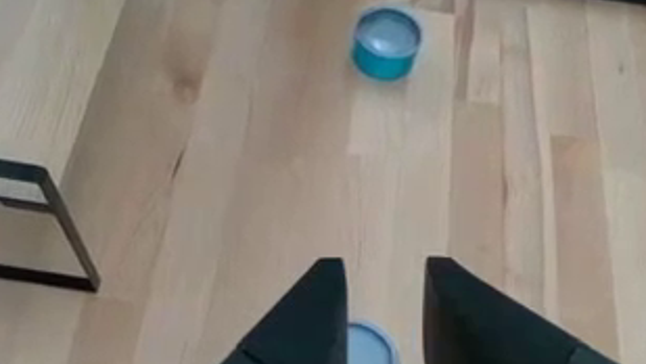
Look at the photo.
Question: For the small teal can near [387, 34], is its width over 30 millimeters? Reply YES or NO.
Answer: YES.

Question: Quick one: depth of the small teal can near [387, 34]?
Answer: 25.4 inches.

